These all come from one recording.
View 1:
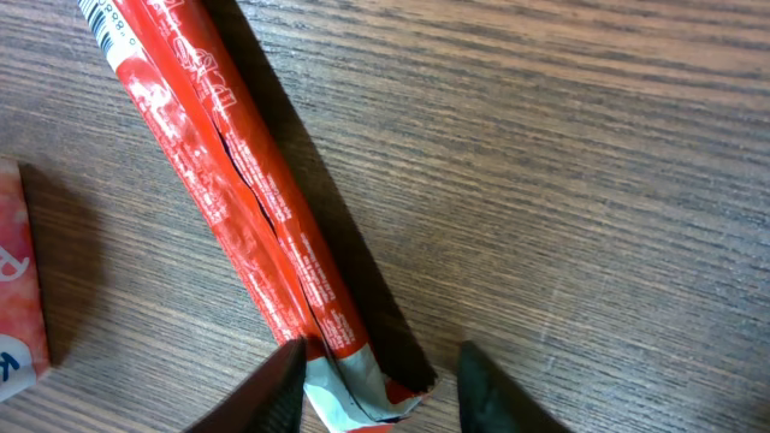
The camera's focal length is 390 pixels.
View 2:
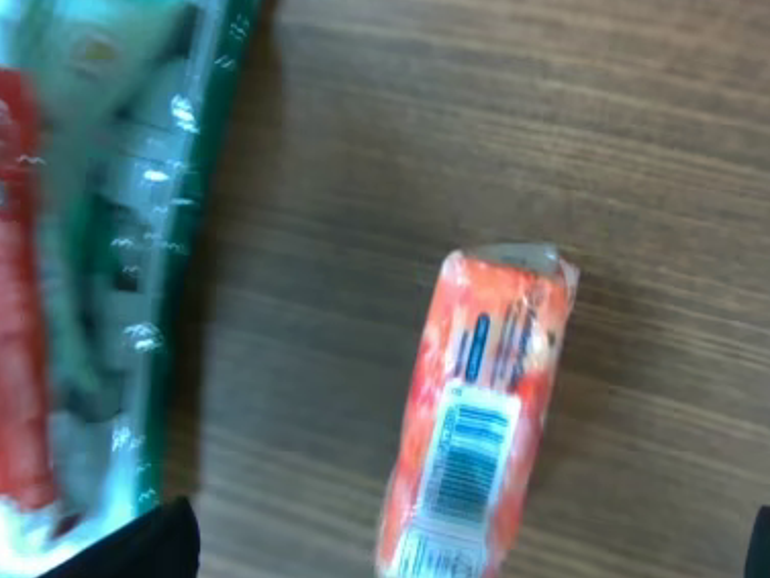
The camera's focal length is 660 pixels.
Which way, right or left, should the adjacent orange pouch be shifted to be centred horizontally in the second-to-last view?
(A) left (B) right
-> (B)
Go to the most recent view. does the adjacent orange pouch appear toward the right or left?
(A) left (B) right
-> (B)
